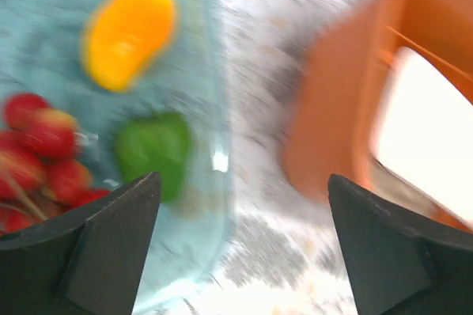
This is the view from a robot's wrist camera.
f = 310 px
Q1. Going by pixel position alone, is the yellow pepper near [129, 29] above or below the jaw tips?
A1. Above

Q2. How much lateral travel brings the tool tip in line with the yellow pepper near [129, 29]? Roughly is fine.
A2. 11cm left

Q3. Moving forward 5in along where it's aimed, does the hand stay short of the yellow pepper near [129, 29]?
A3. Yes

